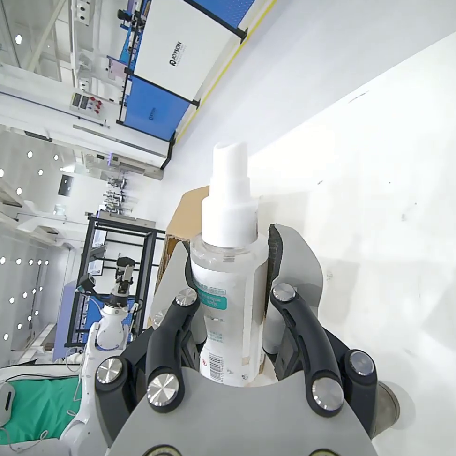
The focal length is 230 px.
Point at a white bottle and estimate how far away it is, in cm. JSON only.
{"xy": [229, 252], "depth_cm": 9.8}
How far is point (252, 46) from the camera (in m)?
2.397
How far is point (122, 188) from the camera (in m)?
5.391
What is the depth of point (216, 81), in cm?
325.5
